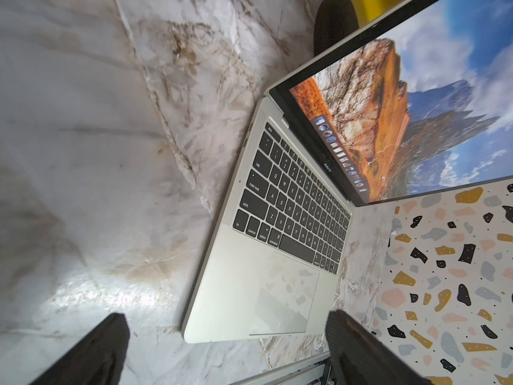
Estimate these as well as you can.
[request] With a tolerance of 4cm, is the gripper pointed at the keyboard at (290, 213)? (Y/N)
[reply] N.
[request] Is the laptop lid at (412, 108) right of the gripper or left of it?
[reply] Right.
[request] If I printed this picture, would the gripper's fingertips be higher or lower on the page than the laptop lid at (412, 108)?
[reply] Lower.
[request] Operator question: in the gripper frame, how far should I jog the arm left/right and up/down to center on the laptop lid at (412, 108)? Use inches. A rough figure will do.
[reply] Right: 7in, up: 3in.
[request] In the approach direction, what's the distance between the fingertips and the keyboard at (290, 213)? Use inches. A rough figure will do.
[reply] Approximately 6in.
